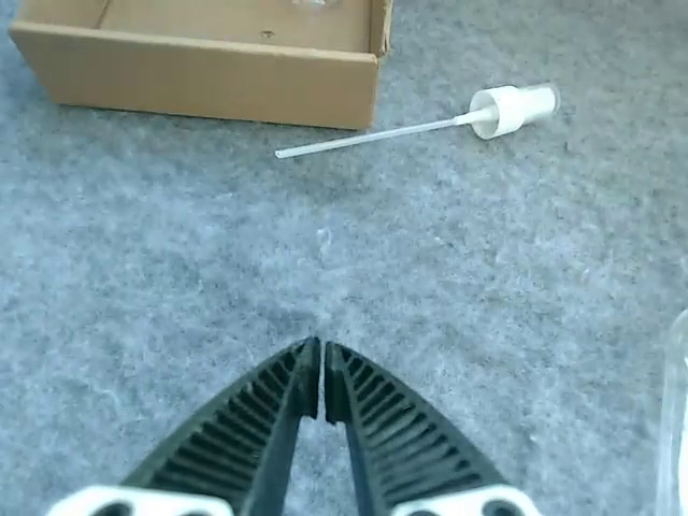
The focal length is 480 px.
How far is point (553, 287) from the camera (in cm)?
20.0
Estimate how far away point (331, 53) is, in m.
0.20
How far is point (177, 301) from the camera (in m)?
0.18
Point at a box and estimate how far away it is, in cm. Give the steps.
Location: (283, 61)
Endpoints: (30, 64), (378, 64)
Size in pixels = 378 - 30 = 348 px
Physical size ≈ 15.0 cm
Distance from the camera = focal length · physical size / size in pixels = 480 · 15.0 / 348 = 20.7 cm
